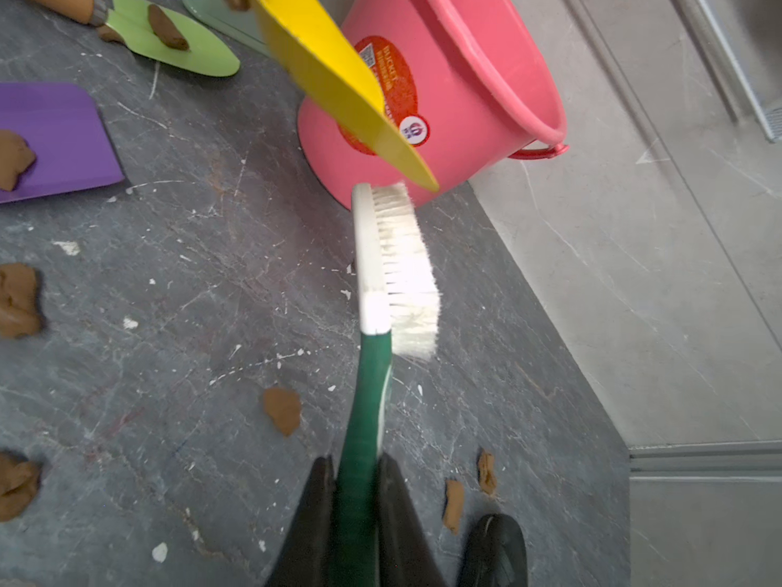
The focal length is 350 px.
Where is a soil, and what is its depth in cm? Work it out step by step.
Pixel: (5, 300)
Endpoints: (0, 265), (7, 337)
Apparent size = √((7 - 0)² + (337 - 265)²) = 72 px
Physical size ≈ 3.4 cm
Distance = focal length · physical size / apparent size = 350 · 3.4 / 72 = 16.5 cm
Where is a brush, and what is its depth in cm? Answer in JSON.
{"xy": [371, 305], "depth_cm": 11.0}
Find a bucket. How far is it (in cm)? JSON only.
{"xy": [475, 65], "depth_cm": 20.9}
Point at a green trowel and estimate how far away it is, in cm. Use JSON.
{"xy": [207, 55], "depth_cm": 30.9}
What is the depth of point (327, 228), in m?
0.335
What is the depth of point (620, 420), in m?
0.626
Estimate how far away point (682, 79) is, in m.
0.425
